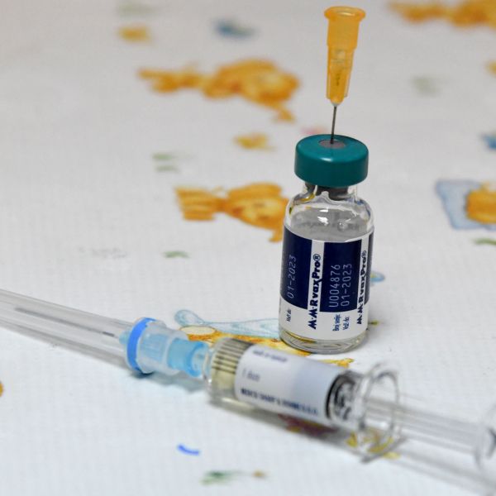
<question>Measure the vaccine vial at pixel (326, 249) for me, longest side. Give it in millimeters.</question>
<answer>39 mm</answer>
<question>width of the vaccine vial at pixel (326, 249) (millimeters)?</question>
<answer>16 mm</answer>
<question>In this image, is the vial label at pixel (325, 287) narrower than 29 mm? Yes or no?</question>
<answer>yes</answer>
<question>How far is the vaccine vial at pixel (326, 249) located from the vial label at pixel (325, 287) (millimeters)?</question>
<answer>7 mm</answer>
